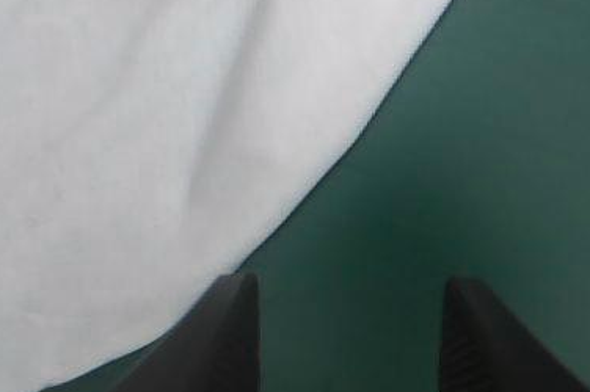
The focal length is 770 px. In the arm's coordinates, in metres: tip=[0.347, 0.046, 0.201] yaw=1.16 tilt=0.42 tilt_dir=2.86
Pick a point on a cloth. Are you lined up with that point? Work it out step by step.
Cloth: pixel (131, 8)
Spot straight below the gripper: (365, 253)
Gap right in the image ≈ -0.076 m
Gap up in the image ≈ 0.077 m
Image right, in the arm's axes = (cos(yaw), sin(yaw)) = (cos(1.16), sin(1.16)) = (0.399, 0.917)
Image up, in the arm's axes = (-sin(yaw), cos(yaw)) = (-0.917, 0.399)
Move = gap right × image right + gap up × image up = -0.076 × (0.399, 0.917) + 0.077 × (-0.917, 0.399) = (-0.101, -0.039) m
New position = tip + move = (0.347, 0.046) + (-0.101, -0.039) = (0.246, 0.007) m
Length of the move = √((-0.101)² + (-0.039)²) = 0.108 m
Lined up (within 0.02 m)? 0.108 ≥ 0.02, so no
